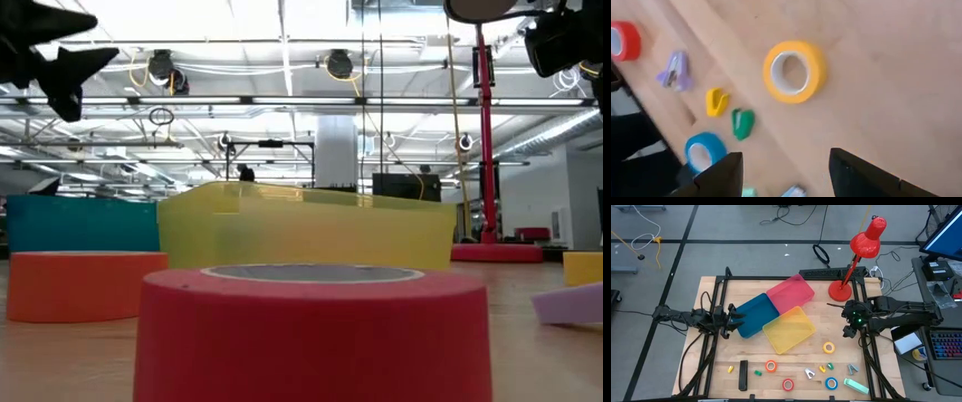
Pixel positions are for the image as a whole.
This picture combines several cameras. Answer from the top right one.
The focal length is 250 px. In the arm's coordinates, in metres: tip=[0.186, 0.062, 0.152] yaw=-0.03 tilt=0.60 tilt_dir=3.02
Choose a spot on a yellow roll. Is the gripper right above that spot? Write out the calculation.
Yellow roll: at (794, 71)
Where the gripper would land: (867, 94)
Offset right in the image ≈ -0.076 m
Offset up in the image ≈ 0.017 m
Image right, in the arm's axes = (cos(yaw), sin(yaw)) = (cos(-0.03), sin(-0.03)) = (1.000, -0.030)
Image up, in the arm's axes = (-sin(yaw), cos(yaw)) = (0.030, 1.000)
Move = offset right × image right + offset up × image up = -0.076 × (1.000, -0.030) + 0.017 × (0.030, 1.000) = (-0.075, 0.019) m
Goal = tip + move = (0.186, 0.062) + (-0.075, 0.019) = (0.111, 0.081) m
Distance to move = √((-0.075)² + 0.019²) = 0.077 m
Lined up (within 0.02 m)? 0.077 ≥ 0.02, so no
